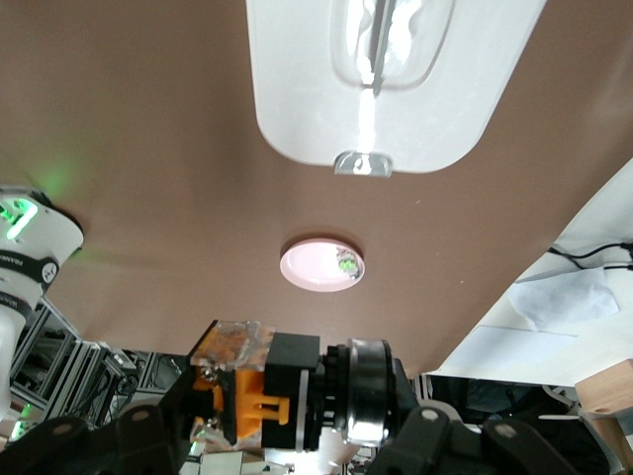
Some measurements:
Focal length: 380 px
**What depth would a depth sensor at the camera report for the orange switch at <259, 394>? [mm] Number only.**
114

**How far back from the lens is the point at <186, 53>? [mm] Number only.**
492

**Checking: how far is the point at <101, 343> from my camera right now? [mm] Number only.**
1278

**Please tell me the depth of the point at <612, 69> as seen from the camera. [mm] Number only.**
480

